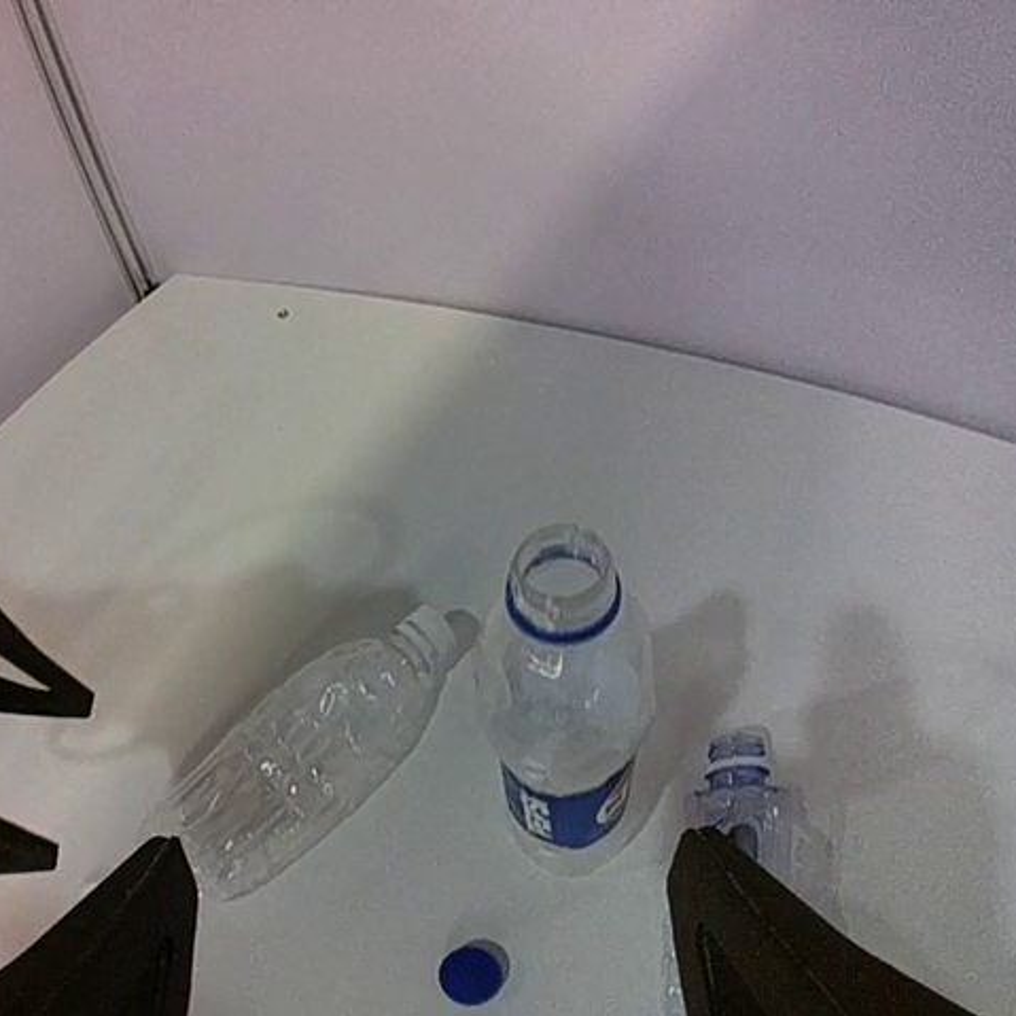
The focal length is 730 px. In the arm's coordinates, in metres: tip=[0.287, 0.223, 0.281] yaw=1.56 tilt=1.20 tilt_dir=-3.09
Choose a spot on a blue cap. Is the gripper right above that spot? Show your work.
Blue cap: pixel (474, 970)
Spot straight below the gripper: (536, 1004)
Gap right in the picture ≈ -0.028 m
Gap up in the picture ≈ 0.020 m
Picture right, in the arm's axes = (cos(yaw), sin(yaw)) = (cos(1.56), sin(1.56)) = (0.011, 1.000)
Picture up, in the arm's axes = (-sin(yaw), cos(yaw)) = (-1.000, 0.011)
Move = gap right * picture right + gap up * picture up = -0.028 * (0.011, 1.000) + 0.020 * (-1.000, 0.011) = (-0.020, -0.028) m
Target = tip + move = (0.287, 0.223) + (-0.020, -0.028) = (0.267, 0.195) m
Length of the move = sqrt((-0.020)^2 + (-0.028)^2) = 0.034 m
Lined up (within 0.02 m)? 0.034 >= 0.02, so no
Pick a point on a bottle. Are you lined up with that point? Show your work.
Bottle: pixel (323, 741)
Spot straight below the gripper: (536, 1004)
Gap right in the picture ≈ -0.096 m
Gap up in the picture ≈ 0.136 m
Picture right, in the arm's axes = (cos(yaw), sin(yaw)) = (cos(1.56), sin(1.56)) = (0.011, 1.000)
Picture up, in the arm's axes = (-sin(yaw), cos(yaw)) = (-1.000, 0.011)
Move = gap right * picture right + gap up * picture up = -0.096 * (0.011, 1.000) + 0.136 * (-1.000, 0.011) = (-0.137, -0.095) m
Target = tip + move = (0.287, 0.223) + (-0.137, -0.095) = (0.150, 0.128) m
Length of the move = sqrt((-0.137)^2 + (-0.095)^2) = 0.167 m
Lined up (within 0.02 m)? 0.167 >= 0.02, so no
